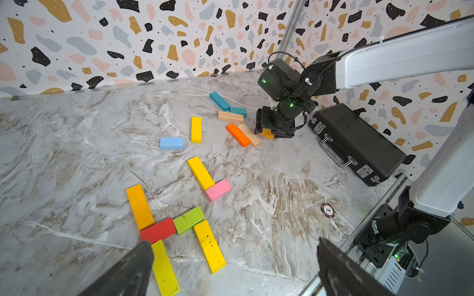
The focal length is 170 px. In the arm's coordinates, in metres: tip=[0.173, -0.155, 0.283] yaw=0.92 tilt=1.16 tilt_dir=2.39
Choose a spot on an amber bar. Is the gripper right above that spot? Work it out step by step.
Amber bar: at (139, 206)
Where the gripper would land: (198, 281)
Error right in the picture ≈ -0.134 m
Error up in the picture ≈ 0.115 m
Picture right, in the arm's axes = (cos(yaw), sin(yaw)) = (cos(0.92), sin(0.92)) = (0.606, 0.796)
Picture up, in the arm's axes = (-sin(yaw), cos(yaw)) = (-0.796, 0.606)
Move = error right × picture right + error up × picture up = -0.134 × (0.606, 0.796) + 0.115 × (-0.796, 0.606) = (-0.173, -0.037) m
New position = tip + move = (0.173, -0.155) + (-0.173, -0.037) = (0.000, -0.192) m
Length of the move = √((-0.173)² + (-0.037)²) = 0.177 m
Lined up (within 0.02 m)? 0.177 ≥ 0.02, so no
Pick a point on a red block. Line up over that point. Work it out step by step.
Red block: at (158, 229)
Where the gripper would land: (198, 281)
Error right in the picture ≈ -0.087 m
Error up in the picture ≈ 0.076 m
Picture right, in the arm's axes = (cos(yaw), sin(yaw)) = (cos(0.92), sin(0.92)) = (0.606, 0.796)
Picture up, in the arm's axes = (-sin(yaw), cos(yaw)) = (-0.796, 0.606)
Move = error right × picture right + error up × picture up = -0.087 × (0.606, 0.796) + 0.076 × (-0.796, 0.606) = (-0.113, -0.023) m
New position = tip + move = (0.173, -0.155) + (-0.113, -0.023) = (0.060, -0.178) m
Length of the move = √((-0.113)² + (-0.023)²) = 0.115 m
Already lined up (within 0.02 m)? 0.115 ≥ 0.02, so no
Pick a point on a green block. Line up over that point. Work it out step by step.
Green block: at (189, 219)
Where the gripper would land: (198, 281)
Error right in the picture ≈ -0.032 m
Error up in the picture ≈ 0.098 m
Picture right, in the arm's axes = (cos(yaw), sin(yaw)) = (cos(0.92), sin(0.92)) = (0.606, 0.796)
Picture up, in the arm's axes = (-sin(yaw), cos(yaw)) = (-0.796, 0.606)
Move = error right × picture right + error up × picture up = -0.032 × (0.606, 0.796) + 0.098 × (-0.796, 0.606) = (-0.097, 0.034) m
New position = tip + move = (0.173, -0.155) + (-0.097, 0.034) = (0.076, -0.121) m
Length of the move = √((-0.097)² + 0.034²) = 0.103 m
Already lined up (within 0.02 m)? 0.103 ≥ 0.02, so no
